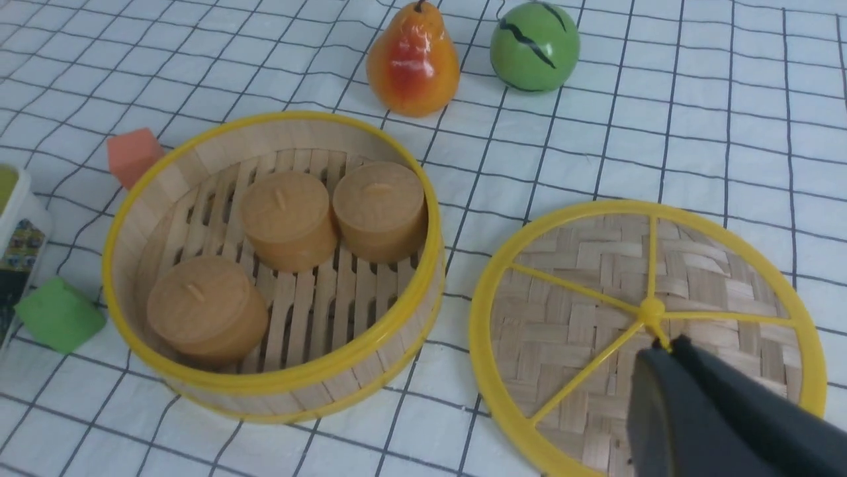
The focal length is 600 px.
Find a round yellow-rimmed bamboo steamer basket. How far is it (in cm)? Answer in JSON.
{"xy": [265, 383], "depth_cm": 34.5}
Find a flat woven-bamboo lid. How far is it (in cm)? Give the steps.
Pixel: (581, 265)
Edge pixels: (476, 379), (789, 283)
Span in the image = sqrt((789 - 476)**2 + (379 - 283)**2) = 327 px
Real span ~ 22.0 cm
Distance from the camera = focal length * real span / span in the image = 600 * 22.0 / 327 = 40.4 cm
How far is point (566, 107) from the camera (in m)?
0.542
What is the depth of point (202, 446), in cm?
39.0
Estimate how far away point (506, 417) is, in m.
0.368
